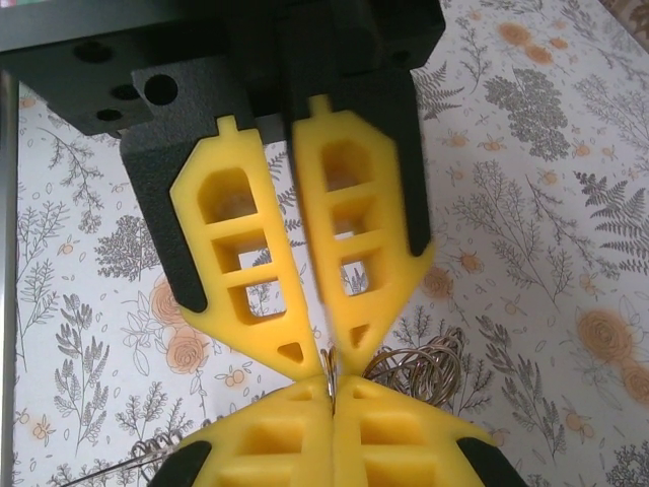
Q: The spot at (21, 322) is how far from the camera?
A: 0.29 m
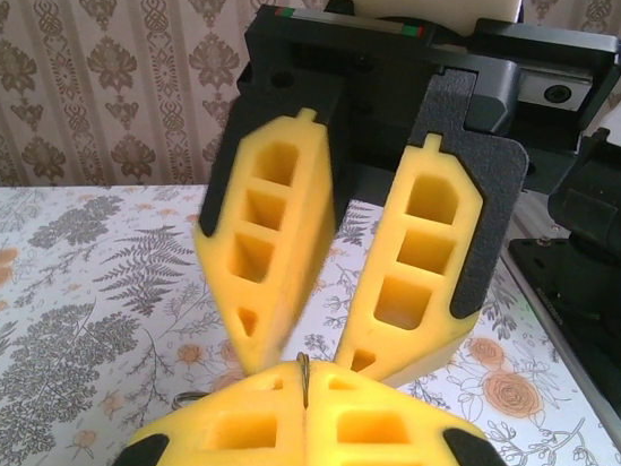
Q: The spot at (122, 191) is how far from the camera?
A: 0.61 m
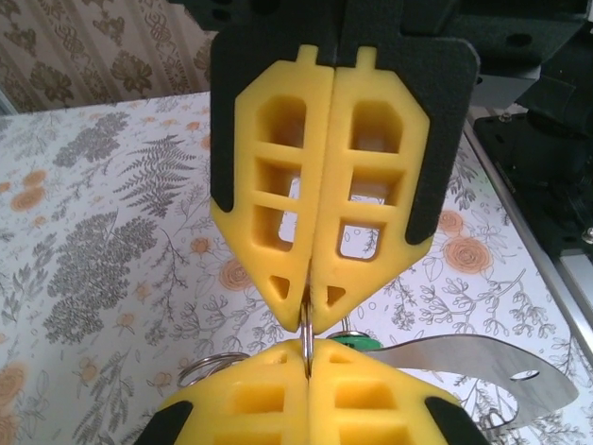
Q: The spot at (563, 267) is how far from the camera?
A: 0.30 m
